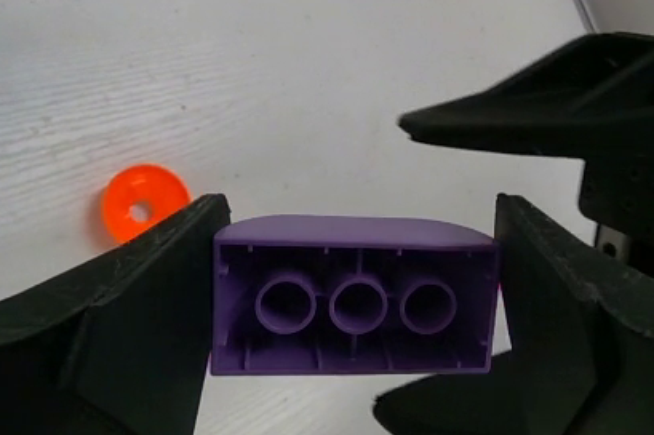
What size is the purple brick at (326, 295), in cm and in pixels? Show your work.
True span ≈ 6.1 cm
Opposite edges: (215, 295), (496, 295)
Span in pixels = 496 − 215 = 281 px
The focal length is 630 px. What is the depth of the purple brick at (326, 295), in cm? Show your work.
Distance from the camera = focal length × true span / span in pixels = 630 × 6.1 / 281 = 13.7 cm
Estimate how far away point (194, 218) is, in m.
0.125
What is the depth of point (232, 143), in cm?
39.7
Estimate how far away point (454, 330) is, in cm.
14.1
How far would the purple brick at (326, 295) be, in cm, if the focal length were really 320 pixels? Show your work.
Distance from the camera = focal length × true span / span in pixels = 320 × 6.1 / 281 = 6.9 cm
